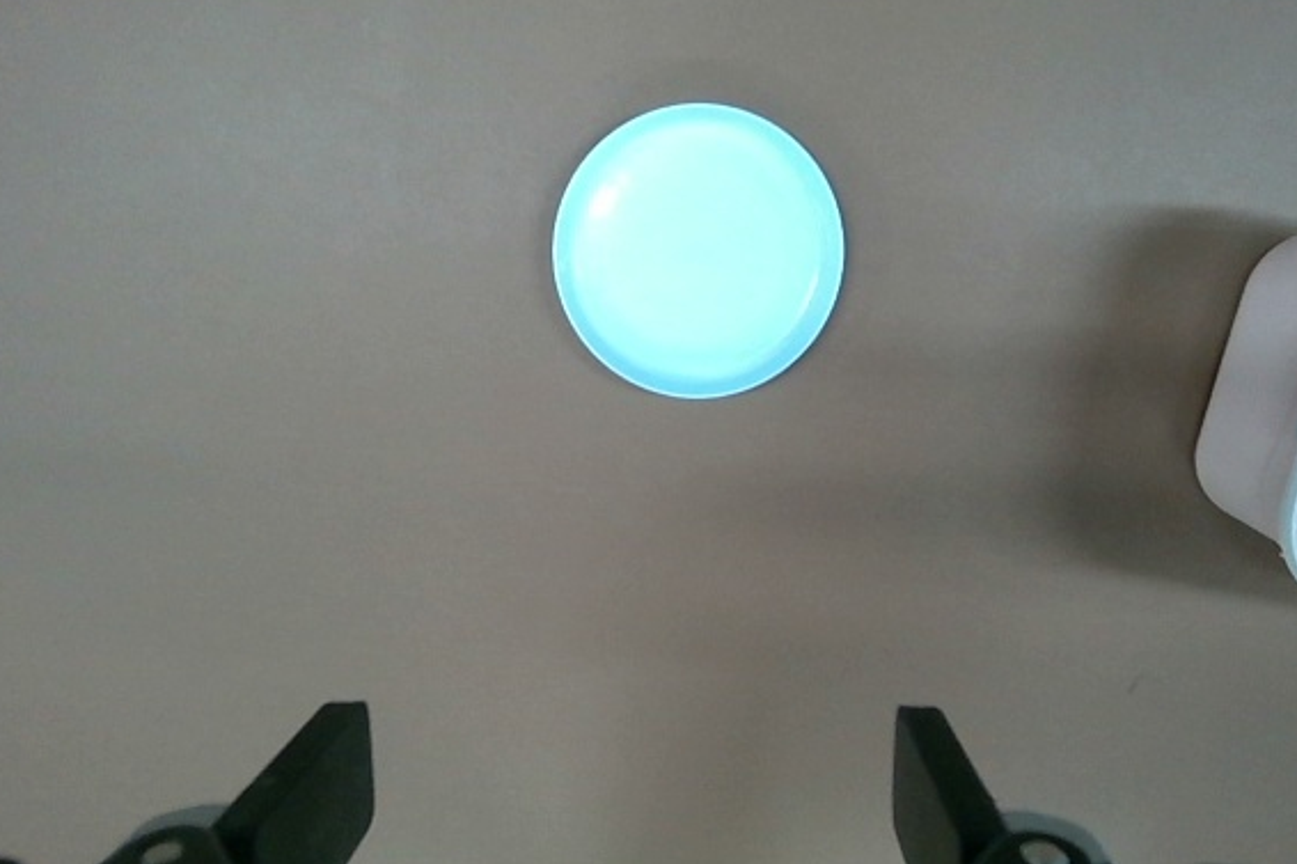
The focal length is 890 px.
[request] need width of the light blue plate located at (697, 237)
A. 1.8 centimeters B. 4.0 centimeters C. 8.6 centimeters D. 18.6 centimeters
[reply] D
